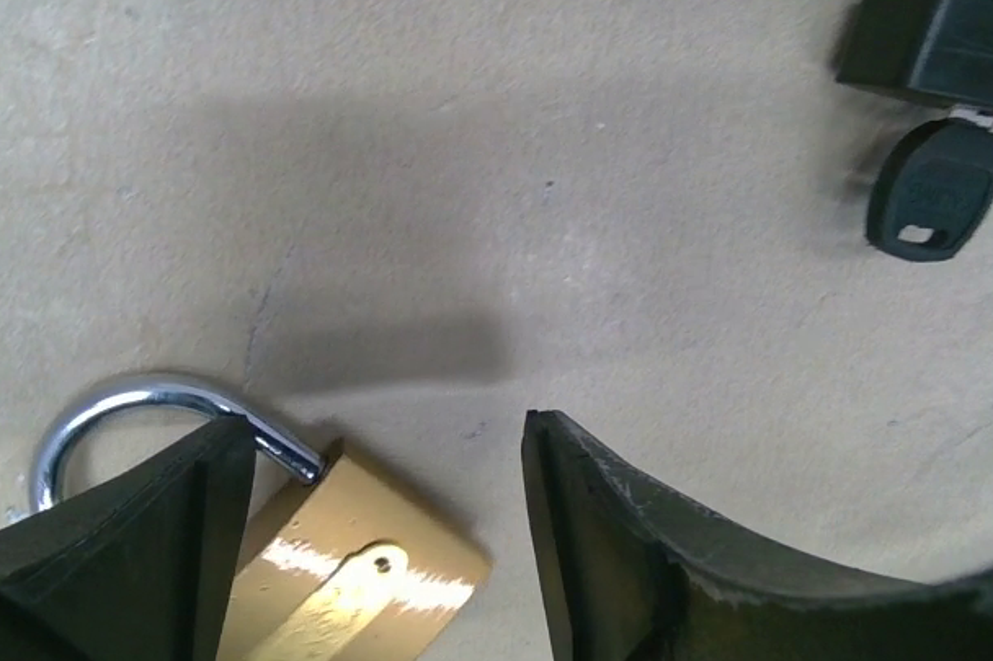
measured fingertip distance to the black padlock	0.128 m
fingertips to the black key along approach axis	0.031 m
side offset the black key	0.109 m to the right
